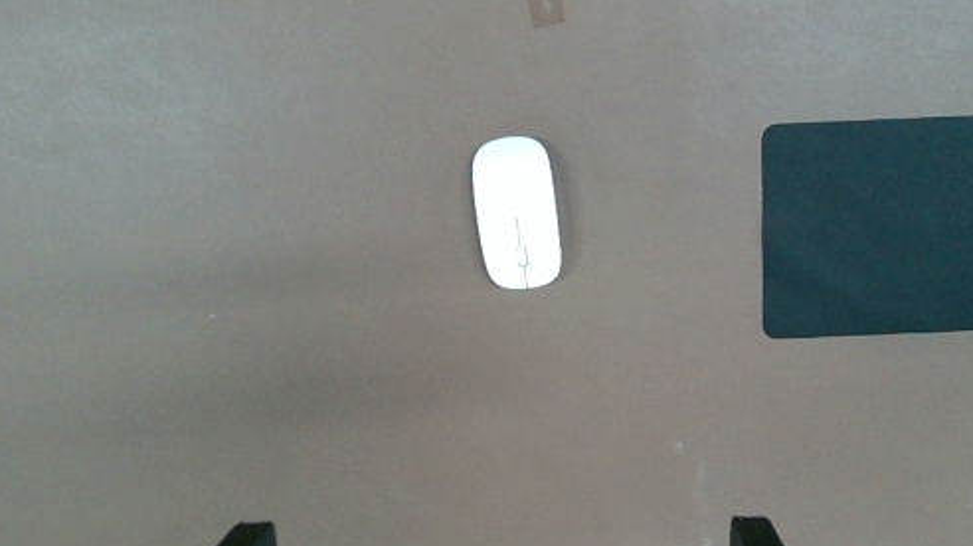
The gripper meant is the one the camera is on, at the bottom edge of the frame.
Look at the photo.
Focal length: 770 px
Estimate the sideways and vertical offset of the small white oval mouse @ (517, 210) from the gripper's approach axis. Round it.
Left 1in, up 2in

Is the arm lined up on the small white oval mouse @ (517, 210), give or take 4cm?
No

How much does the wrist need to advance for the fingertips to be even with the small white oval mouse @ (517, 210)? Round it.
16in

